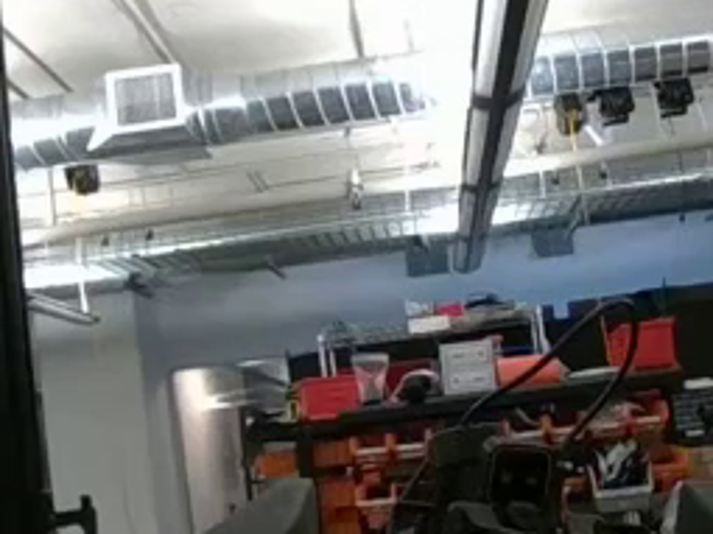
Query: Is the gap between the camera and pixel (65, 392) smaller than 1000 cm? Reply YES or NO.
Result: YES
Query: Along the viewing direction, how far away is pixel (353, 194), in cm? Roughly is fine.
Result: It's about 521 cm away.
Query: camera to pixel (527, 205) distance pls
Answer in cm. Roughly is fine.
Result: Estimated at 533 cm.
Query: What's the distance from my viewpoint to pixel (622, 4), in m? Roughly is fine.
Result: Roughly 4.22 m.
